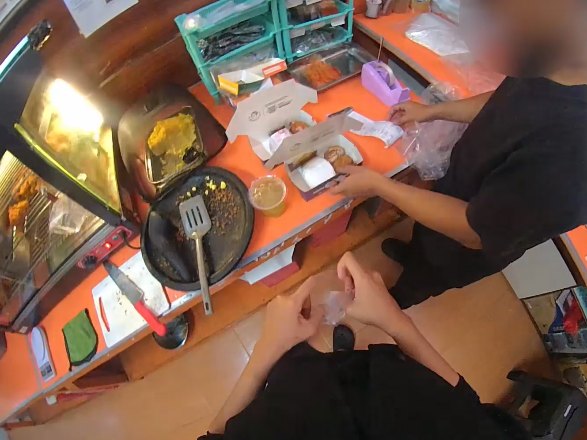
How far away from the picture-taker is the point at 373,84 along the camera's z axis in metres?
0.807

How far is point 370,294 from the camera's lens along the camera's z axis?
1.246 feet

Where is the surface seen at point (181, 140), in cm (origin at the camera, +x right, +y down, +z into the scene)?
(-39.3, -27.4, 85.7)

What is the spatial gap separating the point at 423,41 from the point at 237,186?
89.6cm

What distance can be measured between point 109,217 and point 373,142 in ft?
3.237

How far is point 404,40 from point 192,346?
6.267 feet

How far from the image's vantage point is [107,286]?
70.8cm

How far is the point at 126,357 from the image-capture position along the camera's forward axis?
1.145 m

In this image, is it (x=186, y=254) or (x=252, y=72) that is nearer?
(x=186, y=254)

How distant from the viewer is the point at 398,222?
4.117ft

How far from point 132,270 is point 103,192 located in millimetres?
248

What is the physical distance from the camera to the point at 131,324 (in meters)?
0.647

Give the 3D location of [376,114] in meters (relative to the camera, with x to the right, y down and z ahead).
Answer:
(0.267, -0.355, 0.827)

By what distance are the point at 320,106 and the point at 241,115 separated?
0.946 ft

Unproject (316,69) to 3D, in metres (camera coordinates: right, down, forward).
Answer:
(0.069, -0.555, 0.893)

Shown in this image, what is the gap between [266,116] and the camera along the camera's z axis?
0.748m

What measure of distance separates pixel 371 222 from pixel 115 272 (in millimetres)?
1220

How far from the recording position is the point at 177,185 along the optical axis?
0.760 metres

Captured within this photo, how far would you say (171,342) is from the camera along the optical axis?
1208 mm
